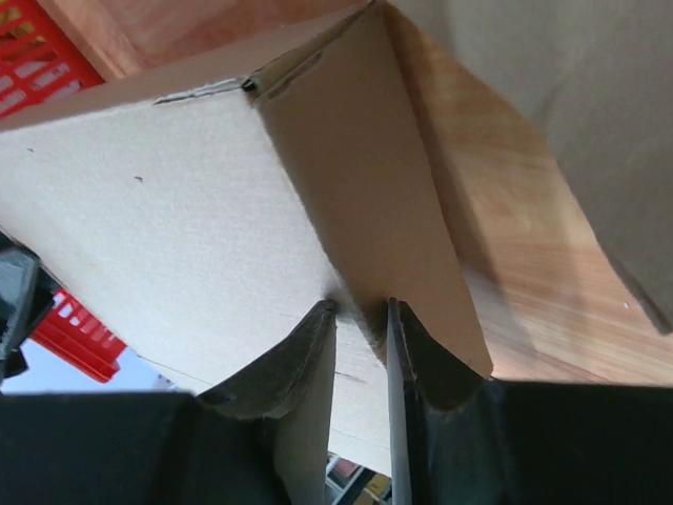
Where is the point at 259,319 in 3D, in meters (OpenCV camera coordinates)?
(-0.030, 0.026, 0.180)

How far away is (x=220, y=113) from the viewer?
0.355 ft

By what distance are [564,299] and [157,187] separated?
0.524 ft

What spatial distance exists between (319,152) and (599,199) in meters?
0.068

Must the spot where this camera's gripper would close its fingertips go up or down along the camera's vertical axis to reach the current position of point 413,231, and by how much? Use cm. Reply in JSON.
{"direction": "up", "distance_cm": 2.5}

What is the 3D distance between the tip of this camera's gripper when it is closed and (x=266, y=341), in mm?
56

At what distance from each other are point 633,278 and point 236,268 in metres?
0.120

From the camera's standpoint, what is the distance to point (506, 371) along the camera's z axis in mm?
287

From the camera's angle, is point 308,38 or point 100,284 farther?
point 100,284

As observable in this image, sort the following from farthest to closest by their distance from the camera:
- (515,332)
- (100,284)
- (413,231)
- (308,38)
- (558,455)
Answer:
(100,284) > (515,332) > (413,231) > (308,38) > (558,455)

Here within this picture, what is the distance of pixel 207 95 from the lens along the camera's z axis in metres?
0.106

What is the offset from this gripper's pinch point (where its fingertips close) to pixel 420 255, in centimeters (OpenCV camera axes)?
(2.9, -1.6, 1.6)

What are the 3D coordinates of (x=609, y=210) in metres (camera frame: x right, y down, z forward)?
(0.060, -0.009, 0.096)

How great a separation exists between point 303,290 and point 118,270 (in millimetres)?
132

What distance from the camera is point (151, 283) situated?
220mm

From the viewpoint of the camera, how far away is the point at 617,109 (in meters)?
0.092

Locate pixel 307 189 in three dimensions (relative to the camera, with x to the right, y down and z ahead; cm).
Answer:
(-0.7, -1.6, 11.6)

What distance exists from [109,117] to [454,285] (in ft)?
0.463

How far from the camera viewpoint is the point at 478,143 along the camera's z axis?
0.486 feet

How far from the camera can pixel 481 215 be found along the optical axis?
17.7 centimetres

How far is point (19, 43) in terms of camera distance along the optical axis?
1.457 feet

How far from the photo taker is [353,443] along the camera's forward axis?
8.87 inches

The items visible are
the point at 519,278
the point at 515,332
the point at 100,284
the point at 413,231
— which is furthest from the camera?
the point at 100,284

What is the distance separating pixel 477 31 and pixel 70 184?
0.166 metres

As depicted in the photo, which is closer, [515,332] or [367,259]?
[367,259]

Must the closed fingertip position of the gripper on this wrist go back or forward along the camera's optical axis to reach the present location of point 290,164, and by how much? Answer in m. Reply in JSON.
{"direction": "back", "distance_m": 0.039}

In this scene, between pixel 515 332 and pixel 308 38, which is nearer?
pixel 308 38
